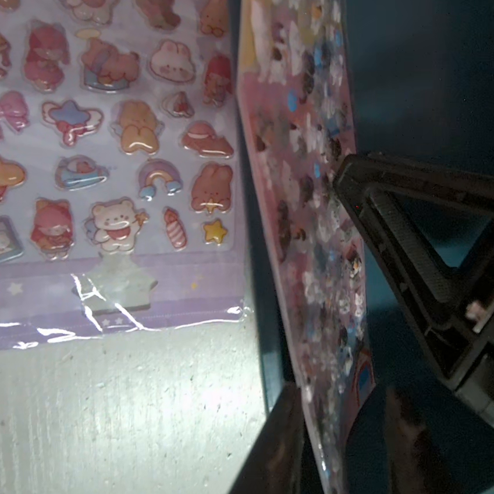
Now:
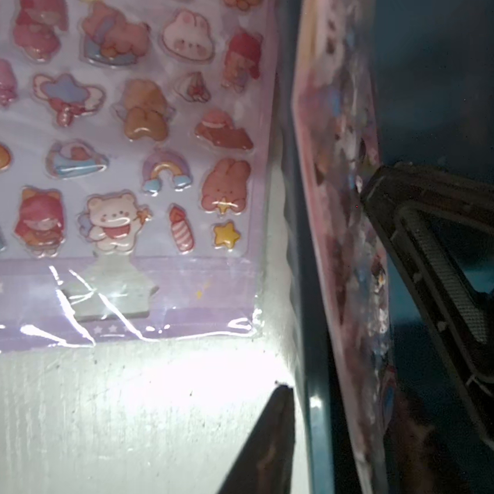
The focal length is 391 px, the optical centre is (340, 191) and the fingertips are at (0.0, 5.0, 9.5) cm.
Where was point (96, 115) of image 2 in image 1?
[96, 134]
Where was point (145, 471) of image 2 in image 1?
[153, 452]
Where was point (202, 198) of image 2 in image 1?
[191, 200]
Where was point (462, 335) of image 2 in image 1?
[421, 294]
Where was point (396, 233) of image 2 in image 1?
[363, 211]
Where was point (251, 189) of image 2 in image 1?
[234, 190]
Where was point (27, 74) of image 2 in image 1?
[37, 103]
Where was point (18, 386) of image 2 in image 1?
[38, 376]
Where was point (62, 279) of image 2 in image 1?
[73, 278]
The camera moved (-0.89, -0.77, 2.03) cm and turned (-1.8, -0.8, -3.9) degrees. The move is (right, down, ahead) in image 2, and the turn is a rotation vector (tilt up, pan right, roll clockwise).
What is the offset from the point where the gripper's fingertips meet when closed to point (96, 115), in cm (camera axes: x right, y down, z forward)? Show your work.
Same point in image 1: (96, 134)
Lens distortion: small
Without the rotation = (96, 134) rotated by (1.8, 0.8, 3.9) degrees = (107, 106)
Shift in x = 107 - 96 = 11 px
Pixels from centre = 107 - 340 = -233 px
Depth = (focal length * move right - pixels from centre * move ahead) / shift = (391 * (-0.89) - (-233) * 2.03) / 11 = (-347.99 - (-472.99)) / 11 = 125 / 11 = 11.4 cm
Right of the camera = (x - centre x) * depth / focal length = (96 - 340) * 11.4 / 391 = -7.1 cm
Down from the camera = (y - centre y) * depth / focal length = (115 - 191) * 11.4 / 391 = -2.2 cm
From the fingertips = (right, down, depth) - fingertips = (-7.1, -2.2, 11.4) - (0.0, 5.0, 9.5) = (-7.1, -7.2, 1.9) cm
Between the fingers? no
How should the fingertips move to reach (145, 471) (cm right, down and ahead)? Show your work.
Same point in image 1: (153, 452)
Lens distortion: small
Without the rotation = (153, 452) rotated by (1.8, 0.8, 3.9) degrees = (147, 420)
Shift in y = 420 - 471 = -51 px
Pixels from centre = 420 - 191 = 229 px
Depth = (focal length * move down - pixels from centre * move ahead) / shift = (391 * (-0.77) - 229 * 2.03) / (-51) = (-301.07 - 464.87) / (-51) = -765.94 / (-51) = 15.0 cm
Right of the camera ≈ -7.5 cm
Down from the camera ≈ 10.1 cm
From the fingertips = (right, down, depth) - fingertips = (-7.5, 10.1, 15.0) - (0.0, 5.0, 9.5) = (-7.5, 5.1, 5.5) cm
Between the fingers? no
